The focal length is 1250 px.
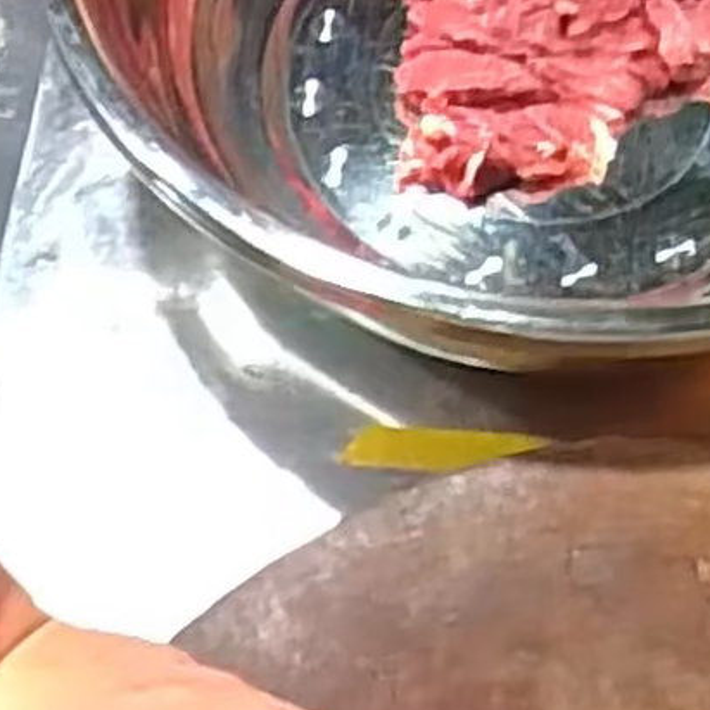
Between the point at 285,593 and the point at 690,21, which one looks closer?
the point at 285,593

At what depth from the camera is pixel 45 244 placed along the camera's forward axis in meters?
0.535

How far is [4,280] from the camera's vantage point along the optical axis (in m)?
0.539

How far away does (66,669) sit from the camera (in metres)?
0.335

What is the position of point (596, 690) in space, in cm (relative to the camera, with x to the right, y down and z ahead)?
(7.0, 9.7, 36.8)

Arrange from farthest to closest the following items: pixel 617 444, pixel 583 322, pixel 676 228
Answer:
pixel 676 228 → pixel 617 444 → pixel 583 322

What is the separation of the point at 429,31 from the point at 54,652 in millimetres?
332

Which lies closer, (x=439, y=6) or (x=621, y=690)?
(x=621, y=690)

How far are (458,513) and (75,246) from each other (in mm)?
228

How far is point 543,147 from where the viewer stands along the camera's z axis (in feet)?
1.725

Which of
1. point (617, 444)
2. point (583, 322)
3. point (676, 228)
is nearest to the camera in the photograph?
point (583, 322)

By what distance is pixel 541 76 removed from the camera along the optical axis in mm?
528

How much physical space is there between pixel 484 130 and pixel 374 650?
23.9cm

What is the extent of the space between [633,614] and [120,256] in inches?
10.67

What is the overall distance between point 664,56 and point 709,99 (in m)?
0.036

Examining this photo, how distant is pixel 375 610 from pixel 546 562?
0.178ft

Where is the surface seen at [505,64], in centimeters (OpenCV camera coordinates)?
(6.5, -12.5, 52.9)

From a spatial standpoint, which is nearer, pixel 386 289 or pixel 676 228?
pixel 386 289

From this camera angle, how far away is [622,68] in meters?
0.538

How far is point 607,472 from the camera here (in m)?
0.395

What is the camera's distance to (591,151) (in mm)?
535

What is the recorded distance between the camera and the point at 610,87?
0.536 meters

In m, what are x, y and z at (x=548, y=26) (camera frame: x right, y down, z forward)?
(0.082, -0.139, 0.521)
